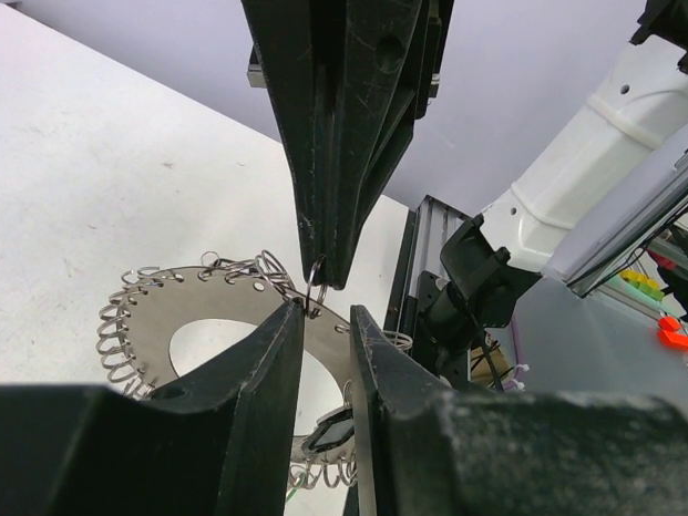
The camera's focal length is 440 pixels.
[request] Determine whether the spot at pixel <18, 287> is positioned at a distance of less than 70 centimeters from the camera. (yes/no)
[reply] Yes
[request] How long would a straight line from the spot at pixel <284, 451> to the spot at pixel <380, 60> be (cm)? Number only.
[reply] 10.9
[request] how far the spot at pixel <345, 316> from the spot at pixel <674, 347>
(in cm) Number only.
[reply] 60.8
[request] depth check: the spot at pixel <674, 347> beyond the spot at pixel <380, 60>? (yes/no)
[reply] Yes
